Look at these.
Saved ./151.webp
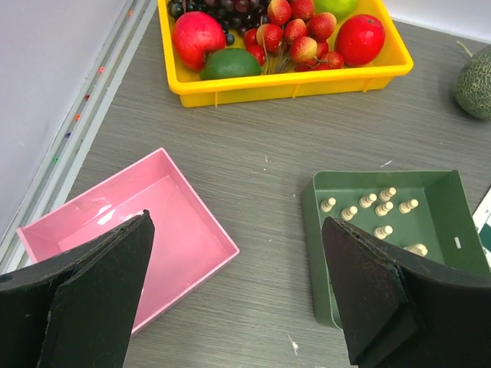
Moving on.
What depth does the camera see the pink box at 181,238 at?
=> The z-distance from the camera to the pink box at 181,238 is 37.6 cm.
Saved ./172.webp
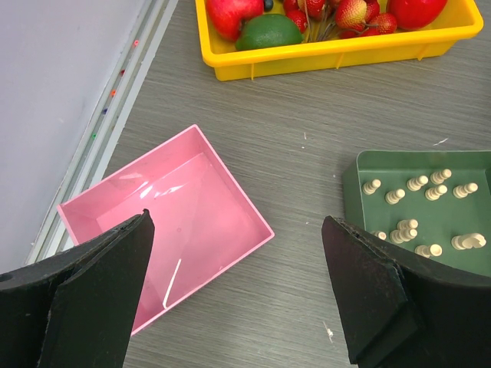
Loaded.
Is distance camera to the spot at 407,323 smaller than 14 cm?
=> Yep
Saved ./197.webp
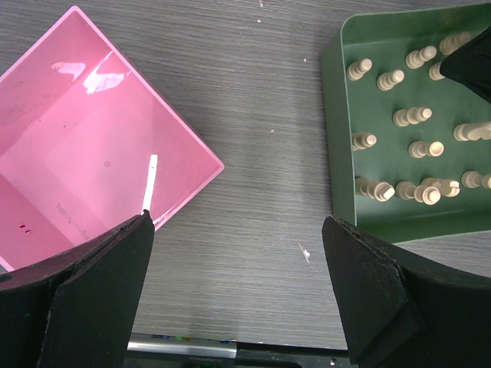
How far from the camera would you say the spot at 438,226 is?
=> Seen from the camera, the spot at 438,226 lies at a depth of 28.5 cm.
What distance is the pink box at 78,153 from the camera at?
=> Seen from the camera, the pink box at 78,153 lies at a depth of 27.8 cm.
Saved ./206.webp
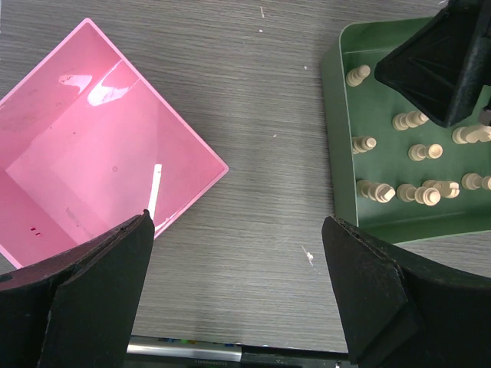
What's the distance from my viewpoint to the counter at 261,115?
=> Seen from the camera, the counter at 261,115 lies at a depth of 29.1 cm.
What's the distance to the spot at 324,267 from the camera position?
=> The depth at the spot at 324,267 is 30.4 cm.
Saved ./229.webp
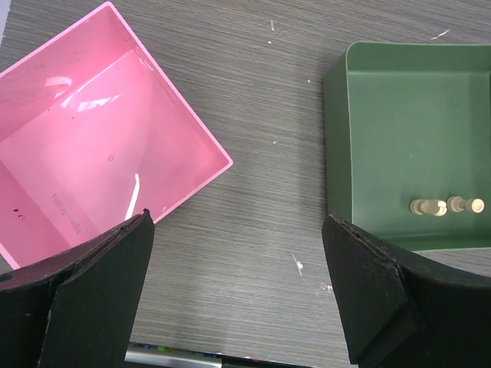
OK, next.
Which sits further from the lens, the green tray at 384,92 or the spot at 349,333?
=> Between the spot at 349,333 and the green tray at 384,92, the one lying at greater depth is the green tray at 384,92.
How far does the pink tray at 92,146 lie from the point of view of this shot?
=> From the lens, the pink tray at 92,146 is about 27.9 cm away.
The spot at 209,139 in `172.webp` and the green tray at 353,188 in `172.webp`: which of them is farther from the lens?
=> Between the spot at 209,139 in `172.webp` and the green tray at 353,188 in `172.webp`, the more distant from the lens is the spot at 209,139 in `172.webp`.
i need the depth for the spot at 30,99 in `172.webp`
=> The camera sees the spot at 30,99 in `172.webp` at a depth of 34.1 cm.
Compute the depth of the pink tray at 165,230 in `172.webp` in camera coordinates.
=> From the look of it, the pink tray at 165,230 in `172.webp` is 36.4 cm from the camera.
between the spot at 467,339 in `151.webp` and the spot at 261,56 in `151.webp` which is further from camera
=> Comparing the spot at 261,56 in `151.webp` and the spot at 467,339 in `151.webp`, the more distant object is the spot at 261,56 in `151.webp`.
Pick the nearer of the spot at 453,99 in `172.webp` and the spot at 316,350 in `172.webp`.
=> Between the spot at 453,99 in `172.webp` and the spot at 316,350 in `172.webp`, the lens is nearest to the spot at 316,350 in `172.webp`.
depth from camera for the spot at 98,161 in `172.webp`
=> From the look of it, the spot at 98,161 in `172.webp` is 41.0 cm from the camera.
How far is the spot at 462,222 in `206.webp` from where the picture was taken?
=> The spot at 462,222 in `206.webp` has a depth from the camera of 28.9 cm.
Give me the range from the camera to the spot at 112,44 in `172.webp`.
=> The distance between the camera and the spot at 112,44 in `172.webp` comes out to 46.2 cm.
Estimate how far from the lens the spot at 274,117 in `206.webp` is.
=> From where the picture was taken, the spot at 274,117 in `206.webp` is about 29.2 cm away.
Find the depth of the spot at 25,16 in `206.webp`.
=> The z-distance from the camera to the spot at 25,16 in `206.webp` is 27.3 cm.
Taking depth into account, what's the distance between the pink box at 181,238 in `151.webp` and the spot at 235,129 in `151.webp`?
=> The vector from the pink box at 181,238 in `151.webp` to the spot at 235,129 in `151.webp` has a length of 17.7 cm.
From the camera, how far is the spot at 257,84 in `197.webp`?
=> The photo places the spot at 257,84 in `197.webp` at a depth of 28.1 cm.
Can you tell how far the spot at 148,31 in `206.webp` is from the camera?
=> The spot at 148,31 in `206.webp` is at a depth of 28.1 cm.
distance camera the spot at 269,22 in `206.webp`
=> The distance between the lens and the spot at 269,22 in `206.webp` is 28.6 cm.
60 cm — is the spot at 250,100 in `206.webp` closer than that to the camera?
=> Yep
